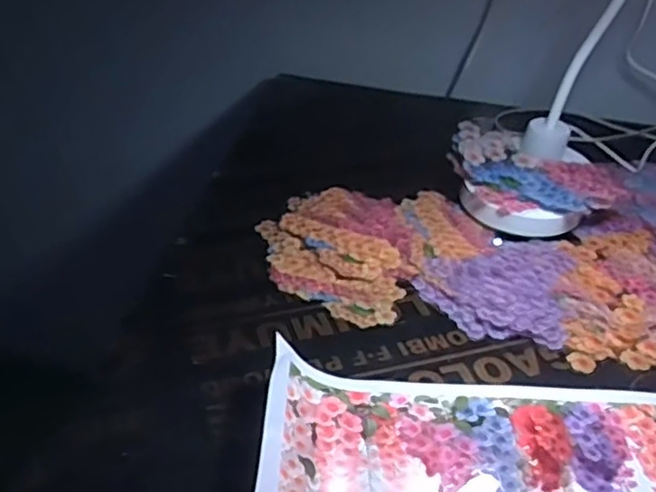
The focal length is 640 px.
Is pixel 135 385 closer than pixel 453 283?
Yes

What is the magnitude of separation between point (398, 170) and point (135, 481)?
59.1cm

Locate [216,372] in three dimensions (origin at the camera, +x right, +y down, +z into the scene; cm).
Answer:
(-8.3, 9.5, 46.1)

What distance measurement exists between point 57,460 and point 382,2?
853mm

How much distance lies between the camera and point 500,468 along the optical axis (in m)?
0.406

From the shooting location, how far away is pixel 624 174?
29.03 inches

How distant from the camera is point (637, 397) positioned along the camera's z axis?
0.474 m

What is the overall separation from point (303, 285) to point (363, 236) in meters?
0.088

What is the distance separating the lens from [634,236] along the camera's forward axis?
0.624 m

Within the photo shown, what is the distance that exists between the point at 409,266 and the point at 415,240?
3.7cm

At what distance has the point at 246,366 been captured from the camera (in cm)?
46.8

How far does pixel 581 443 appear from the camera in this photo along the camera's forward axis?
1.393 ft

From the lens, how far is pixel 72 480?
368mm

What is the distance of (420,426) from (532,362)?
0.386 ft

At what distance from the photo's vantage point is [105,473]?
37.5 centimetres

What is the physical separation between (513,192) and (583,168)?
89 mm

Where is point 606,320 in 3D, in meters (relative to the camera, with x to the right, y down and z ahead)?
(0.221, 0.065, 0.532)

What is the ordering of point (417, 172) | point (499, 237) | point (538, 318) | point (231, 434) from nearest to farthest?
point (231, 434) → point (538, 318) → point (499, 237) → point (417, 172)

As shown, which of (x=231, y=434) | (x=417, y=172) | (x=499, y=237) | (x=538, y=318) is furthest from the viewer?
(x=417, y=172)

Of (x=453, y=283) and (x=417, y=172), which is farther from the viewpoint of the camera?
(x=417, y=172)

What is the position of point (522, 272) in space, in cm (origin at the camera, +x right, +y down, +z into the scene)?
(16.5, 2.7, 57.2)

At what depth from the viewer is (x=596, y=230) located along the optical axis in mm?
642

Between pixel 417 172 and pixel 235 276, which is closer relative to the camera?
pixel 235 276
